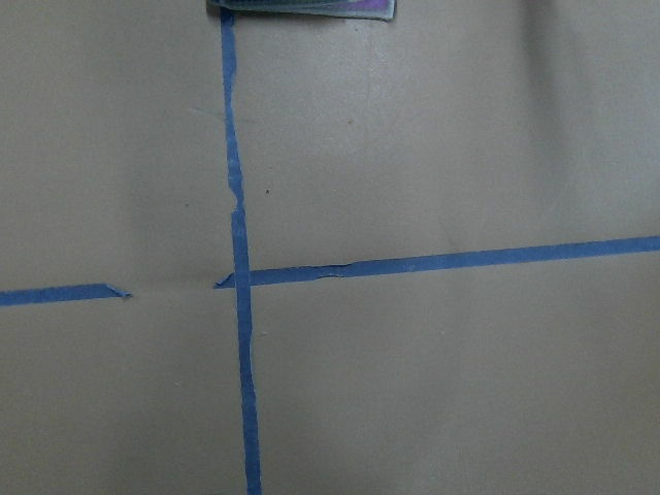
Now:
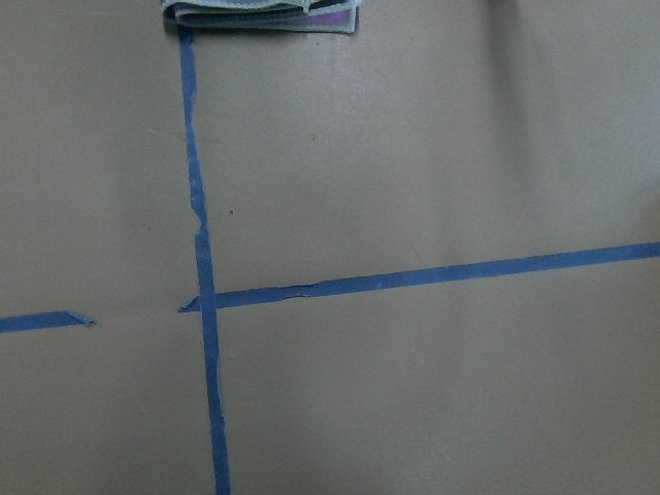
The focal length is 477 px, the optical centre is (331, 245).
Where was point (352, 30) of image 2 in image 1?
[390, 17]
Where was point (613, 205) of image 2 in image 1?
[644, 196]
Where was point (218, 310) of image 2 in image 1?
[252, 287]
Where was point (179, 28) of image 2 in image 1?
[221, 10]
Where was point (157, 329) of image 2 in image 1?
[192, 304]
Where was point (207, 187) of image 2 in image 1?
[245, 166]
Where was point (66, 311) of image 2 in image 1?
[104, 284]
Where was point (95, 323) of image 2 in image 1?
[132, 296]
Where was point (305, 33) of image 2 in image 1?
[344, 19]
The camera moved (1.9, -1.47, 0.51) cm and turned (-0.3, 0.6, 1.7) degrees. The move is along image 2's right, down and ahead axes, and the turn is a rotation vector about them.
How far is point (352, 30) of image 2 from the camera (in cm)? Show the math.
Same point in image 1: (390, 17)
Lens distortion: small
Corrected for the turn = (390, 17) rotated by (0.3, -0.6, -1.7) degrees = (378, 13)
Parallax in x = 378 - 352 = 26 px
Pixels from centre = 378 - 331 = 47 px
Depth = (focal length * move right - pixels from centre * move ahead) / parallax = (477 * 1.9 - 47 * 0.51) / 26 = (906.3 - 23.97) / 26 = 882.33 / 26 = 33.9 cm
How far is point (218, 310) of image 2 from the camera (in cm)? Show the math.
Same point in image 1: (252, 287)
Lens distortion: small
Corrected for the turn = (252, 287) rotated by (0.3, -0.6, -1.7) degrees = (248, 287)
Parallax in x = 248 - 218 = 30 px
Pixels from centre = 248 - 331 = -83 px
Depth = (focal length * move right - pixels from centre * move ahead) / parallax = (477 * 1.9 - (-83) * 0.51) / 30 = (906.3 - (-42.33)) / 30 = 948.63 / 30 = 31.6 cm
